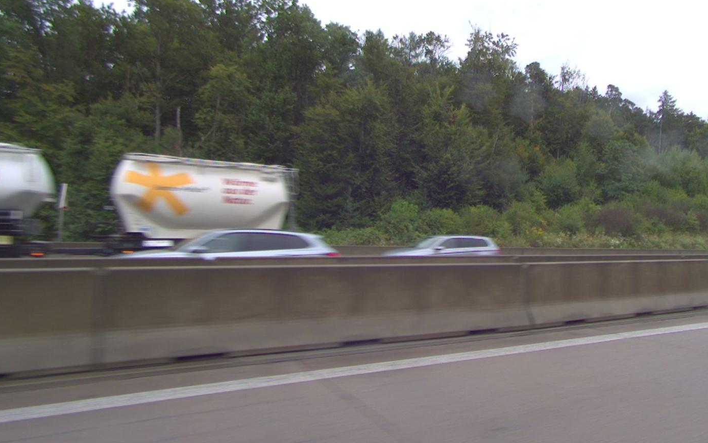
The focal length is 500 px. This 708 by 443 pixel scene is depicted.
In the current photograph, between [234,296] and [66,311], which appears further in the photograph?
[234,296]

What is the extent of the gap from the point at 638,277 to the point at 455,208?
136 feet

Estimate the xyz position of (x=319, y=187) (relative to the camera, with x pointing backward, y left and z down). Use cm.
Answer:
(-1867, 123, -120)

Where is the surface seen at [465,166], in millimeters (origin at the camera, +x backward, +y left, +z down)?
(-50787, -11523, -5432)

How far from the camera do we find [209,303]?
604 centimetres

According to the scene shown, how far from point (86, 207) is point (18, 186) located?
1733mm

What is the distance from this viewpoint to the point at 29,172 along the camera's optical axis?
14983 mm

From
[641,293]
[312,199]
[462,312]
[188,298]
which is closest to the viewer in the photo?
[188,298]

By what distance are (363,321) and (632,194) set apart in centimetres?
6754

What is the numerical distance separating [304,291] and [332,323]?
0.55 meters

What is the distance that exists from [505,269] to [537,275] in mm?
733

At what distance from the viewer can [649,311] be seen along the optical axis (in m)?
9.18

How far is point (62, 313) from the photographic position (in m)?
5.49

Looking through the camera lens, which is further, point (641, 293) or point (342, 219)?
point (342, 219)

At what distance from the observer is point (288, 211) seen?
18.2 meters

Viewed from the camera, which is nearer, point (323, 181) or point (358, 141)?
point (323, 181)

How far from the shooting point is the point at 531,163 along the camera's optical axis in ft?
241

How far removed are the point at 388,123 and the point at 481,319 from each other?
48.2 metres

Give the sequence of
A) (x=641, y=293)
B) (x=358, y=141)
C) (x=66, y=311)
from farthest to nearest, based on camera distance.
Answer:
1. (x=358, y=141)
2. (x=641, y=293)
3. (x=66, y=311)

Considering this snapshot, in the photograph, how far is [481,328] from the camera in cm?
749

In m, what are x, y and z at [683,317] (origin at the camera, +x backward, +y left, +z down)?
(-8.65, -6.03, 1.67)

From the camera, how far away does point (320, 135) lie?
2040 inches

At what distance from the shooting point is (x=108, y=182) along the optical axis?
53.3 feet
